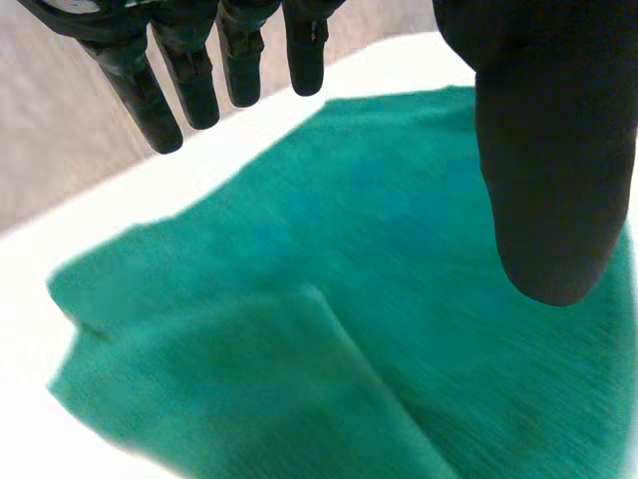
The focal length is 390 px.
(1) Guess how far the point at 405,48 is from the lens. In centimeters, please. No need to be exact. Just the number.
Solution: 79
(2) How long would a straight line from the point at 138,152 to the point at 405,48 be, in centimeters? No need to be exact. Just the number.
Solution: 56
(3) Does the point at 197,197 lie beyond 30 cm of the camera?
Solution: yes
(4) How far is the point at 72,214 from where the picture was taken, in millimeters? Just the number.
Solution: 587
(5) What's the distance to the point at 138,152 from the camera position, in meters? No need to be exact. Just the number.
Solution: 0.69
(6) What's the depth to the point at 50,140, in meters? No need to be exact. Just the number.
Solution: 0.61
